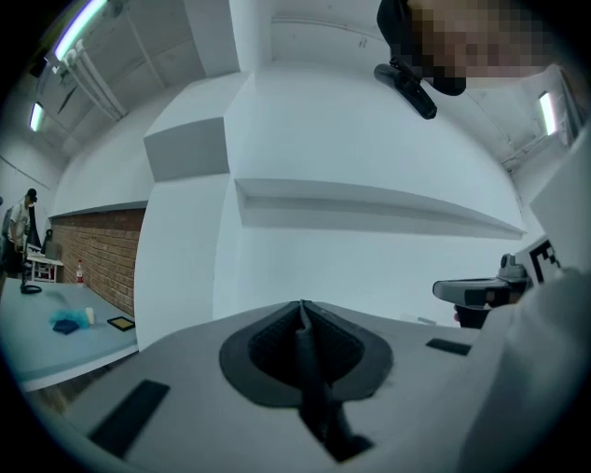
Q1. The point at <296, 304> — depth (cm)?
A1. It's 9.9 centimeters away.

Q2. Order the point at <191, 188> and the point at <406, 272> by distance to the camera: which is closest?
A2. The nearer one is the point at <191, 188>.

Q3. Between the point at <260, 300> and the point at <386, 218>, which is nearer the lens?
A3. The point at <260, 300>.

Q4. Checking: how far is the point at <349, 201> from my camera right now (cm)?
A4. About 63.6 centimeters.

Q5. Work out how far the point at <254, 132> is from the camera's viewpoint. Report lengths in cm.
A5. About 54.6 centimeters.

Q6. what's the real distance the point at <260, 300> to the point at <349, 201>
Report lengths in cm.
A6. Roughly 60.4 centimeters.

